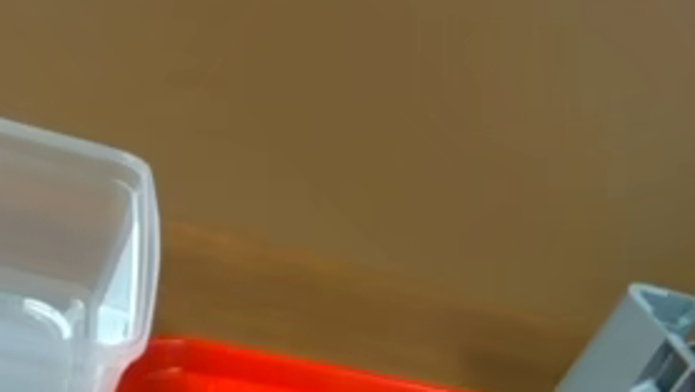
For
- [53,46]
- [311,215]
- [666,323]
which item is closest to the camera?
[53,46]

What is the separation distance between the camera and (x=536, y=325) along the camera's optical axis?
703 millimetres

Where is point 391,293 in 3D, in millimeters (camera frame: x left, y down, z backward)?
(-35, 79, -655)

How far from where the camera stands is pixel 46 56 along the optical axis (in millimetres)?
555

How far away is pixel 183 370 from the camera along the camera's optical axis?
1.507 ft

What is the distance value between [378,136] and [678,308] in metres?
0.254

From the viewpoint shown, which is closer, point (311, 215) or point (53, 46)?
point (53, 46)

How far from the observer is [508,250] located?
2.283ft

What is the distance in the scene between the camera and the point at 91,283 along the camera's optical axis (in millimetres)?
471

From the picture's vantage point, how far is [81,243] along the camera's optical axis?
0.455 meters

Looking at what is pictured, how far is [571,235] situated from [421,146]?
16.5cm

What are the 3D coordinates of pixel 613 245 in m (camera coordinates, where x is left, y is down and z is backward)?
(-0.230, 0.044, -0.712)

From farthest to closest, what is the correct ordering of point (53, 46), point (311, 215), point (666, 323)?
point (311, 215)
point (666, 323)
point (53, 46)

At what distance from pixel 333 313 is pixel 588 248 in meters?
0.251

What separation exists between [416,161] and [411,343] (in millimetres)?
144

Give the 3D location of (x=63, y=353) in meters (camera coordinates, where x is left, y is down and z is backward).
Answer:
(0.102, 0.057, -0.284)

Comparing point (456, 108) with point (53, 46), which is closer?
point (53, 46)

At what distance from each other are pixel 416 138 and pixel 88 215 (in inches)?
10.90

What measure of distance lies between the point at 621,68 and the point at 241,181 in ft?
1.001

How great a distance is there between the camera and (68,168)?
43.0cm

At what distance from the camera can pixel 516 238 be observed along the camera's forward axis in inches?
27.25

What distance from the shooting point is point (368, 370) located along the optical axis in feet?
1.776

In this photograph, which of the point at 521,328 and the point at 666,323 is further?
the point at 521,328
